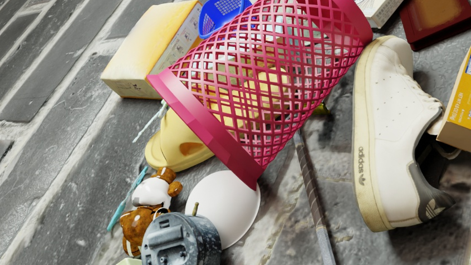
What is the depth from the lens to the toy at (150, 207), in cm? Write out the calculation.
Edges: (174, 172), (123, 249)
Actual size across the view ≈ 12.5 cm
Size in pixels = √((174 - 123)² + (249 - 172)²) = 92 px
Focal length ≈ 510 px
Depth = focal length · actual size / size in pixels = 510 · 12.5 / 92 = 69.3 cm
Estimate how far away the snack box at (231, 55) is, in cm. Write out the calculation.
Edges: (187, 78), (302, 17)
Actual size across the view ≈ 19.8 cm
Size in pixels = √((302 - 187)² + (78 - 17)²) = 130 px
Depth = focal length · actual size / size in pixels = 510 · 19.8 / 130 = 77.7 cm
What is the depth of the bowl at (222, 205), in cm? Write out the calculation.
Edges: (229, 170), (222, 249)
Actual size across the view ≈ 9.9 cm
Size in pixels = √((229 - 222)² + (249 - 170)²) = 79 px
Depth = focal length · actual size / size in pixels = 510 · 9.9 / 79 = 63.9 cm
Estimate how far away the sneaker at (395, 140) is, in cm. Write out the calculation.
Edges: (386, 36), (407, 226)
Actual size across the view ≈ 20.0 cm
Size in pixels = √((407 - 386)² + (226 - 36)²) = 191 px
Depth = focal length · actual size / size in pixels = 510 · 20.0 / 191 = 53.4 cm
